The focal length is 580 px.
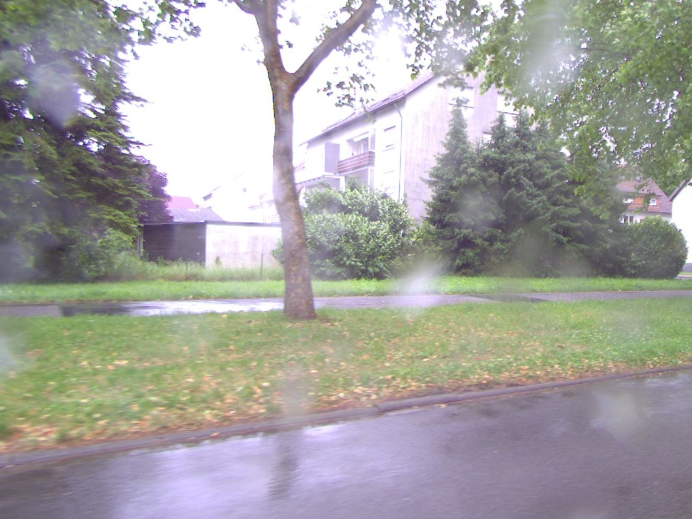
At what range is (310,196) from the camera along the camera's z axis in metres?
27.8

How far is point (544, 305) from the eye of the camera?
13064mm

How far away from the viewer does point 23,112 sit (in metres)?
19.8

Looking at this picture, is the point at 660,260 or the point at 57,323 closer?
the point at 57,323

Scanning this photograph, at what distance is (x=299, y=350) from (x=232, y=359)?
3.18 ft

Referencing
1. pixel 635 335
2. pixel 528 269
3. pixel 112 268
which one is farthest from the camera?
pixel 528 269

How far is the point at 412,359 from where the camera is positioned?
23.6 feet

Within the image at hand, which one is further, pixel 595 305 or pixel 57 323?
pixel 595 305

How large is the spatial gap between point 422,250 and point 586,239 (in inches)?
433

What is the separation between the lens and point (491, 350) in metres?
7.85

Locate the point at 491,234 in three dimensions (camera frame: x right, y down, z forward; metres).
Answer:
(8.12, -1.32, 31.65)

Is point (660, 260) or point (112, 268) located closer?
point (112, 268)

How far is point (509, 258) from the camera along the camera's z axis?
31627 mm

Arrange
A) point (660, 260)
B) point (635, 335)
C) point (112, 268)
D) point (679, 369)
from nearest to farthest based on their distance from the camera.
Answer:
point (679, 369), point (635, 335), point (112, 268), point (660, 260)

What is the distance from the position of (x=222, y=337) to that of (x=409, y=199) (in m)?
28.6

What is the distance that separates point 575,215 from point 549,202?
8.67 feet

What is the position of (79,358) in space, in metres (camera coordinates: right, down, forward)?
(-2.99, 1.08, 6.76)

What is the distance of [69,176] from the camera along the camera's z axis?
22504mm

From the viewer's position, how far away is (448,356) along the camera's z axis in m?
7.40

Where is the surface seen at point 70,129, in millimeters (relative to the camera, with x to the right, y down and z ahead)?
(-9761, -4439, 21432)

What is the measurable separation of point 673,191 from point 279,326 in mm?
59647

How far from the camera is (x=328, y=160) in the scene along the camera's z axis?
4515 centimetres

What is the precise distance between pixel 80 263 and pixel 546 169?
81.1 ft
